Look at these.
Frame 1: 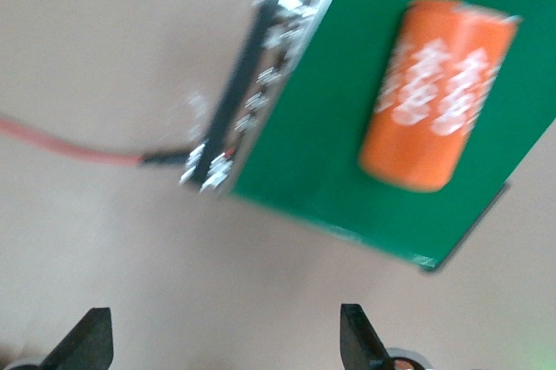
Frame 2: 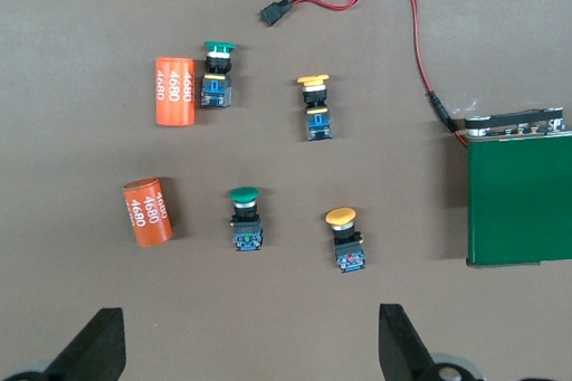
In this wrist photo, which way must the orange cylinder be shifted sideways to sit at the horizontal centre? right
